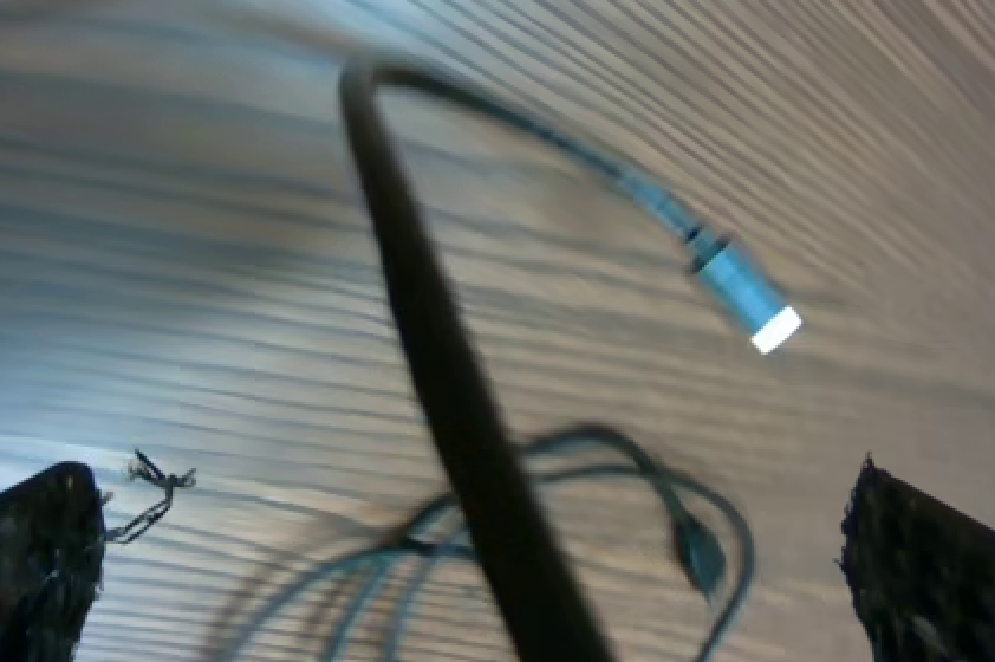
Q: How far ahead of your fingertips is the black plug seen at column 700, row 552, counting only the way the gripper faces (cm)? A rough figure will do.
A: The black plug seen at column 700, row 552 is 15 cm ahead.
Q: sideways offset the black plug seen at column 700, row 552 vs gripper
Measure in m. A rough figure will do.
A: Around 0.09 m right.
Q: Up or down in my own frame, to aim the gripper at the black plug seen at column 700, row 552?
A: Go down.
